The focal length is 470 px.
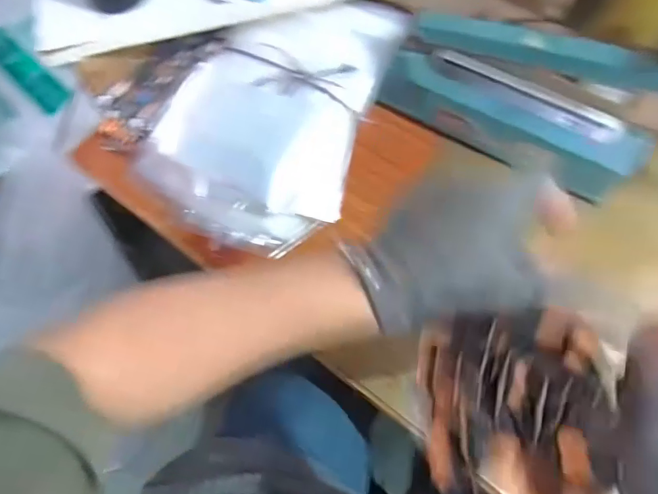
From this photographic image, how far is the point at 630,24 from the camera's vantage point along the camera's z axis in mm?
647

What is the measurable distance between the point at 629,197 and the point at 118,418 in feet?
2.473

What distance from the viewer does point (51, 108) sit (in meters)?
0.805

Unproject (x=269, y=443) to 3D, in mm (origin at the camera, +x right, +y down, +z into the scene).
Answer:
(-63, 196, 479)

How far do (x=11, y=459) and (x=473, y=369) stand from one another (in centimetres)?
21.3

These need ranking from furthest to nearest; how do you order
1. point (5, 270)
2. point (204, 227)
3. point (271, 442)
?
1. point (204, 227)
2. point (271, 442)
3. point (5, 270)

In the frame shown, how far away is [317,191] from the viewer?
1.845 ft

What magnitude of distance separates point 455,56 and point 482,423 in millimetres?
453

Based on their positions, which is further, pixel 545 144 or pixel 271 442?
pixel 545 144

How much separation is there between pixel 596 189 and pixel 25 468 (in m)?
0.593

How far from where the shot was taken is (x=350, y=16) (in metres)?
0.617

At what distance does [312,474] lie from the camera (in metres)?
0.474

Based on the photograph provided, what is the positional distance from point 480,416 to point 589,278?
63.7cm

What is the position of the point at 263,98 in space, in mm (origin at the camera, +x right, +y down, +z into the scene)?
(-81, -178, 551)

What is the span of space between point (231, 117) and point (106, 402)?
0.385 m

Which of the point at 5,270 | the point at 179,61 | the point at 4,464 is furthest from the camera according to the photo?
the point at 179,61

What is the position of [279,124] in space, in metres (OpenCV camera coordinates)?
(-0.061, -0.147, 0.554)

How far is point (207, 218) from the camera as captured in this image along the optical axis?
543mm

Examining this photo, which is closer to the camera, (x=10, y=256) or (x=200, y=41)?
(x=10, y=256)

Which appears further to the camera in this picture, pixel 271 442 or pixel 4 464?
pixel 271 442

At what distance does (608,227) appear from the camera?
29.96 inches

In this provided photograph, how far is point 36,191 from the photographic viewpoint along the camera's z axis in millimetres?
438

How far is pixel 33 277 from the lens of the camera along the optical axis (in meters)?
0.444
